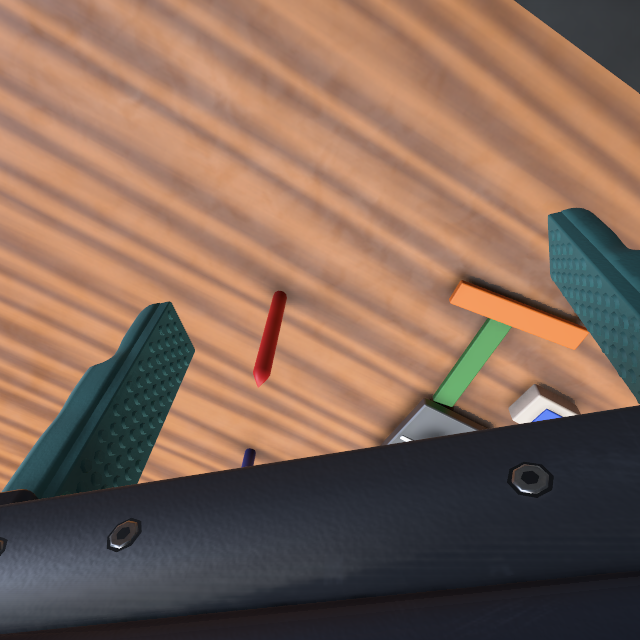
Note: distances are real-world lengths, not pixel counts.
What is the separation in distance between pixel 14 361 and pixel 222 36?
481 millimetres

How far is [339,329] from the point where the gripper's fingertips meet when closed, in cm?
44.9

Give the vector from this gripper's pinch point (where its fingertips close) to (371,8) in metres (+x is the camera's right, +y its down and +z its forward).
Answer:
(0.033, -0.251, 0.272)

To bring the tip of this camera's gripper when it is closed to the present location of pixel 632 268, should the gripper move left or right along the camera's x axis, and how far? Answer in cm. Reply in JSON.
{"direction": "right", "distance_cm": 5.4}

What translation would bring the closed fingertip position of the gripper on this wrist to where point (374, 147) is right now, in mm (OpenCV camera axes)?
(42, -155, 333)

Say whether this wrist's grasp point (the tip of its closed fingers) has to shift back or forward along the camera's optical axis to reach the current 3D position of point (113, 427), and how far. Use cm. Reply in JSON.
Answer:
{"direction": "back", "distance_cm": 3.6}

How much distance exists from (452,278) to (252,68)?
291 millimetres

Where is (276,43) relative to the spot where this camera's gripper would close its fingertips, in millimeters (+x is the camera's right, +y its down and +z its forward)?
(-48, -231, 290)

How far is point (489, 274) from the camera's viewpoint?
55.1 cm

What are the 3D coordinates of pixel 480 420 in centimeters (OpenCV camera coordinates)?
(21.0, 13.2, 66.6)

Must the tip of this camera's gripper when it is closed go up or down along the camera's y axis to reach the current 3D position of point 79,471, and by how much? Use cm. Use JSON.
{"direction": "down", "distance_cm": 4.0}

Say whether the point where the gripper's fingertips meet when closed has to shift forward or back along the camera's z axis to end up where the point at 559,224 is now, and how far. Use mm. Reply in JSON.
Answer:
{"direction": "back", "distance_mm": 23}

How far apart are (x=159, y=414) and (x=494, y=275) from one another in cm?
48.1

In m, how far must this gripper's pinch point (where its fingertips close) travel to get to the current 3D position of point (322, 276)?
0.413

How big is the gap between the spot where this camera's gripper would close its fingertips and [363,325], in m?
0.445

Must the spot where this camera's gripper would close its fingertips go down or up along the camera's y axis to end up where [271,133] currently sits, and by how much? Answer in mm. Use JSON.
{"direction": "up", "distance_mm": 168}

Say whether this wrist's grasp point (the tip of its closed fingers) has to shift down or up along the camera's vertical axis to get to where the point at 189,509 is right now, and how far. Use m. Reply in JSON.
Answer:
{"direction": "down", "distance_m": 0.034}

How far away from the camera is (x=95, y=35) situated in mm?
447

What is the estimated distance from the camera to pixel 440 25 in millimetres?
428

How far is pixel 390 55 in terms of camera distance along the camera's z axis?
442 mm
